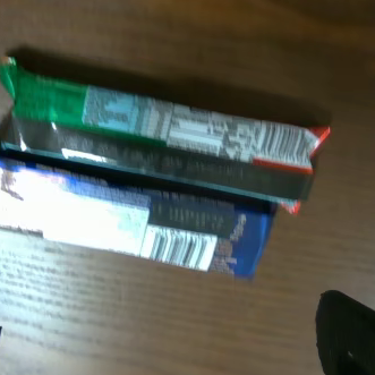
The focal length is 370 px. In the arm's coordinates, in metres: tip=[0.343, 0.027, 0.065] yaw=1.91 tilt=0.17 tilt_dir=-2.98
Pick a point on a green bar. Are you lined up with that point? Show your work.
Green bar: at (164, 113)
Going straight down, the gripper lands at: (145, 235)
Error right in the picture ≈ 0.008 m
Error up in the picture ≈ 0.049 m
Picture right, in the arm's axes = (cos(yaw), sin(yaw)) = (cos(1.91), sin(1.91)) = (-0.333, 0.943)
Picture up, in the arm's axes = (-sin(yaw), cos(yaw)) = (-0.943, -0.333)
Move = error right × picture right + error up × picture up = 0.008 × (-0.333, 0.943) + 0.049 × (-0.943, -0.333) = (-0.049, -0.009) m
New position = tip + move = (0.343, 0.027) + (-0.049, -0.009) = (0.294, 0.018) m
Length of the move = √((-0.049)² + (-0.009)²) = 0.050 m
Lined up (within 0.02 m)? 0.050 ≥ 0.02, so no
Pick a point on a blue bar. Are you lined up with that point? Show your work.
Blue bar: at (96, 215)
Going straight down, the gripper lands at: (145, 235)
Error right in the picture ≈ -0.019 m
Error up in the picture ≈ 0.009 m
Picture right, in the arm's axes = (cos(yaw), sin(yaw)) = (cos(1.91), sin(1.91)) = (-0.333, 0.943)
Picture up, in the arm's axes = (-sin(yaw), cos(yaw)) = (-0.943, -0.333)
Move = error right × picture right + error up × picture up = -0.019 × (-0.333, 0.943) + 0.009 × (-0.943, -0.333) = (-0.002, -0.021) m
New position = tip + move = (0.343, 0.027) + (-0.002, -0.021) = (0.341, 0.006) m
Length of the move = √((-0.002)² + (-0.021)²) = 0.021 m
Lined up (within 0.02 m)? 0.021 ≥ 0.02, so no
